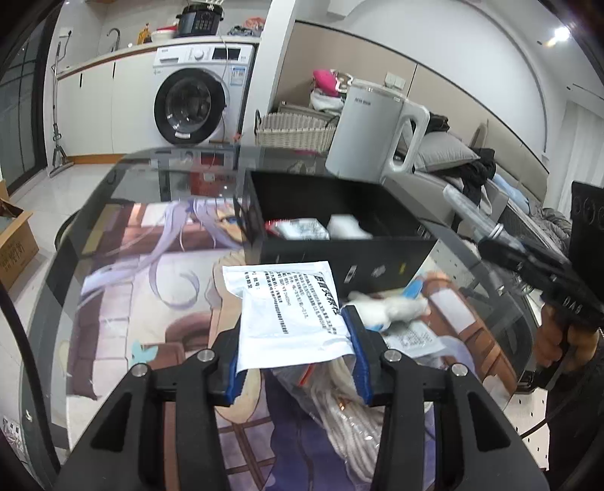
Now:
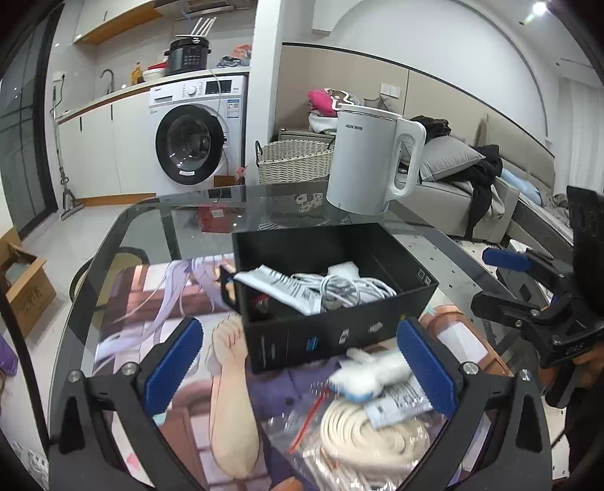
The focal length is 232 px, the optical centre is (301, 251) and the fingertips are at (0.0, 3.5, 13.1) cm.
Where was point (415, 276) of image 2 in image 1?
[414, 232]
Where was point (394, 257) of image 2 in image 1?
[393, 214]
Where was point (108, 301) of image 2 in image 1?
[102, 235]
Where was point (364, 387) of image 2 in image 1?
[375, 318]
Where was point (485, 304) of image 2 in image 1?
[486, 249]
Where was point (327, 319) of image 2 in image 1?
[338, 251]
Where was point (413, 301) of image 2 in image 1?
[413, 251]
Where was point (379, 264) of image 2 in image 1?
[378, 221]
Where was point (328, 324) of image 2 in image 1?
[337, 257]
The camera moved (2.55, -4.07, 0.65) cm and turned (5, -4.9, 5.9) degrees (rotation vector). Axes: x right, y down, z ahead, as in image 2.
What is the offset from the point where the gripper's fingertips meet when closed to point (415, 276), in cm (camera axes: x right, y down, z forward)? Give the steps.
Same point in image 1: (414, 232)
Lens distortion: too large to triangulate
Depth by eye: about 21.9 cm
Right of the camera: about 11.8 cm
Down from the camera: about 2.6 cm
From the fingertips = (right, down, depth) - fingertips = (11.8, 2.6, 21.9) - (0.0, 3.5, 13.1) = (11.8, -0.9, 8.8) cm
Would the fingertips close on that exact spot? no
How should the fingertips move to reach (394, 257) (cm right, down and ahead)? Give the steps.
Same point in image 1: (393, 214)
Lens distortion: too large to triangulate
Depth by eye: about 25.1 cm
Right of the camera: about 10.7 cm
Down from the camera: about 0.7 cm
From the fingertips = (right, down, depth) - fingertips = (10.7, 0.7, 25.1) - (0.0, 3.5, 13.1) = (10.7, -2.8, 12.0) cm
Would the fingertips close on that exact spot? no
